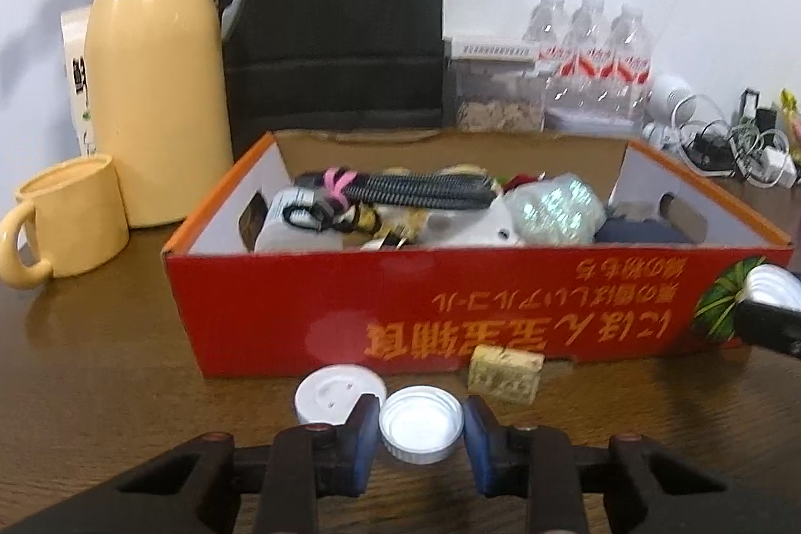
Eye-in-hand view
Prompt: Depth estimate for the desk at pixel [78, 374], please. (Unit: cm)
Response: It's 21.6cm away.

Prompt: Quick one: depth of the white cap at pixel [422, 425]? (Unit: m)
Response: Estimated at 0.148m.

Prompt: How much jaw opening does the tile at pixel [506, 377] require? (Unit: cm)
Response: The tile at pixel [506, 377]: about 3.3cm.

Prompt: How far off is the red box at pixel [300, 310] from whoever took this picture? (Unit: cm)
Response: Somewhere near 19.9cm.

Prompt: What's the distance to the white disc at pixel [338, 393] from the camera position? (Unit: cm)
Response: The camera is 20.2cm from the white disc at pixel [338, 393].

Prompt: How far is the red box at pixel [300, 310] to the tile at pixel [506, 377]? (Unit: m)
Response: The distance is about 0.095m.

